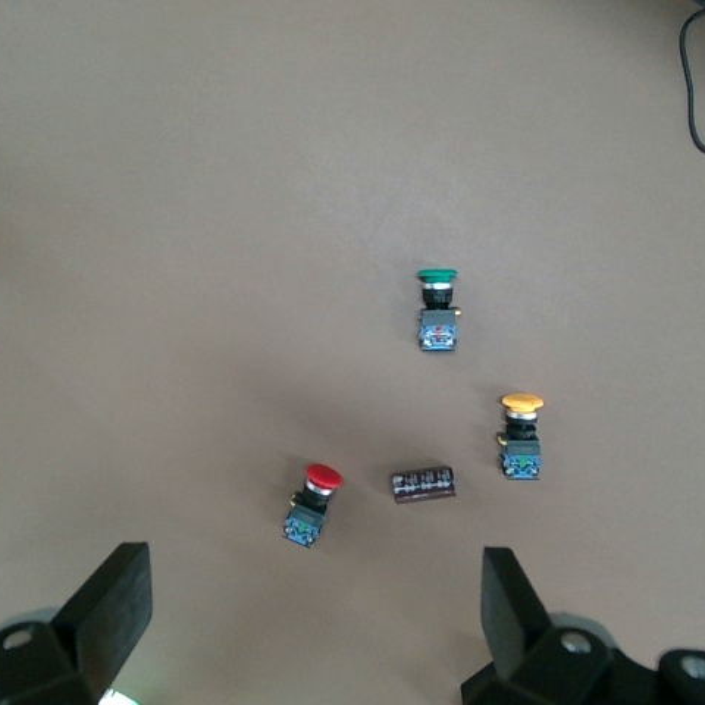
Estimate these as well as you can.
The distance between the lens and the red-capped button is 57.1 centimetres.
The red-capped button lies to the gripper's left.
